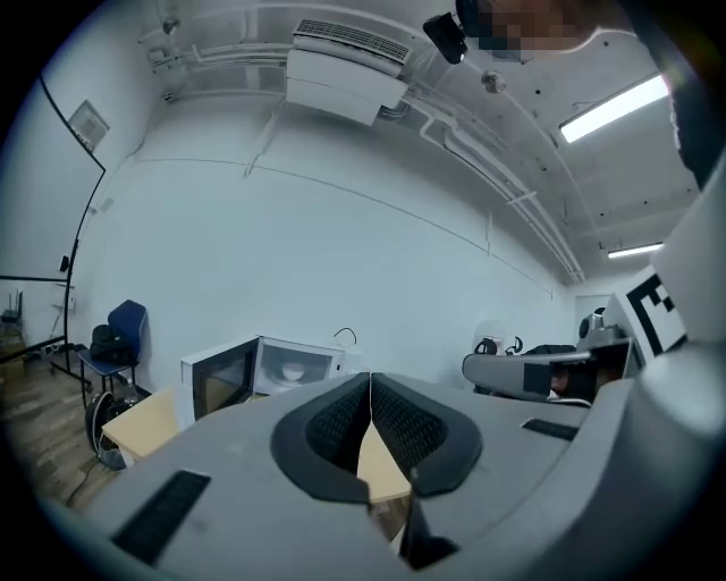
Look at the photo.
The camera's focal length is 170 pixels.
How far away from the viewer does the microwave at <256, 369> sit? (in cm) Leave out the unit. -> 53.2
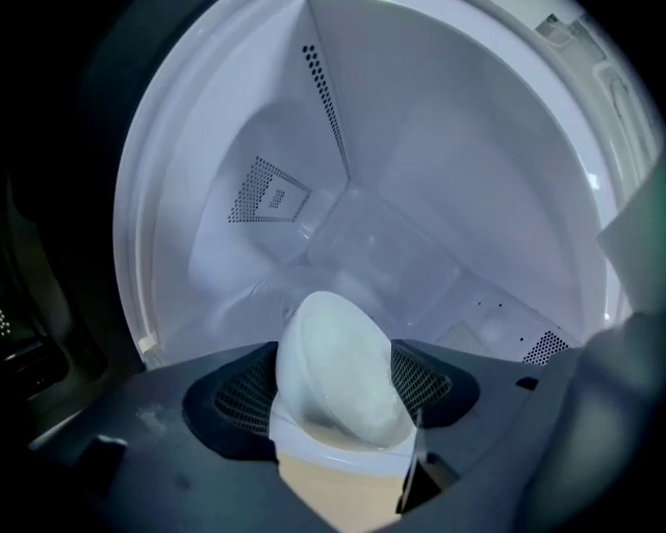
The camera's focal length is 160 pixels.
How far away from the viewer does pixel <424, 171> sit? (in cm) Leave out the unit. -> 12.4
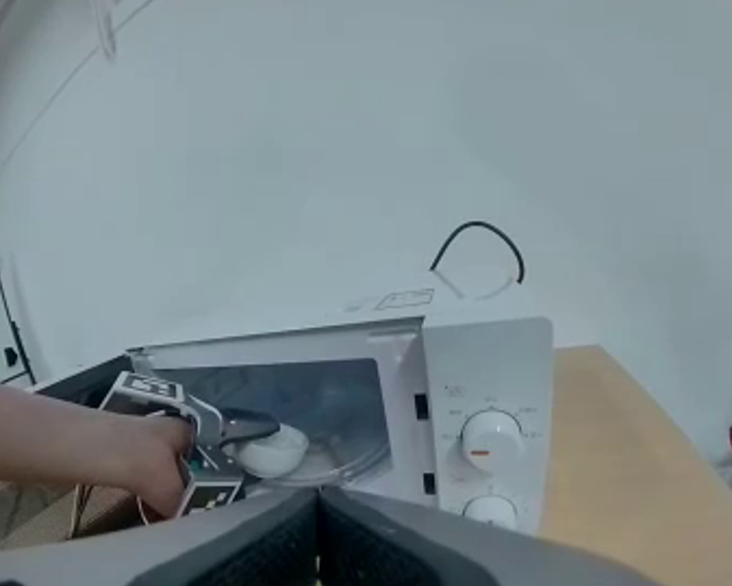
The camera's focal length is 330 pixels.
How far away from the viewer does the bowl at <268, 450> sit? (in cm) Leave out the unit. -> 31.7
